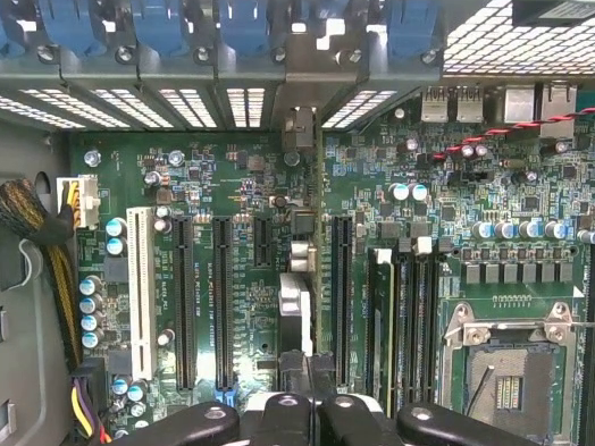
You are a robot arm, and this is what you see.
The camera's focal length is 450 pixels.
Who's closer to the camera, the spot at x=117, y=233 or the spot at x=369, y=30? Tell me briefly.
The nearer one is the spot at x=369, y=30.
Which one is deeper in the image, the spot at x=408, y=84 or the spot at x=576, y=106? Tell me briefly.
The spot at x=576, y=106.
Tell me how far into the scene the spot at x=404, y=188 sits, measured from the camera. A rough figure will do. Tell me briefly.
I'd say 228 millimetres.
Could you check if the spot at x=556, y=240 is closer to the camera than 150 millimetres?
No
